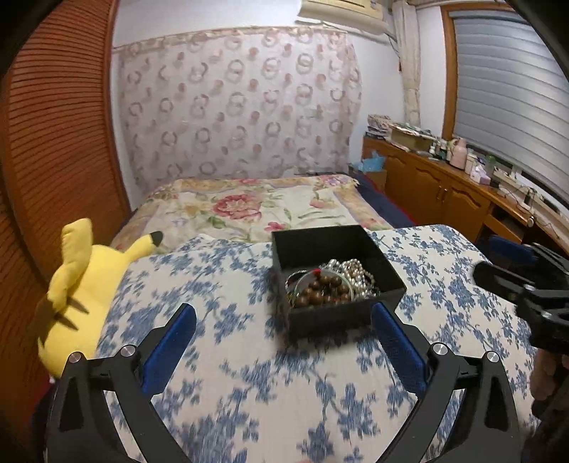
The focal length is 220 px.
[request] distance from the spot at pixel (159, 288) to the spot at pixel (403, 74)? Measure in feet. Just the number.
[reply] 8.3
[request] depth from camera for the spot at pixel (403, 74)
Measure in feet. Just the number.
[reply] 4.8
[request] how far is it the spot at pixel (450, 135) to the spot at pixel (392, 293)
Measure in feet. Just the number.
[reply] 6.8
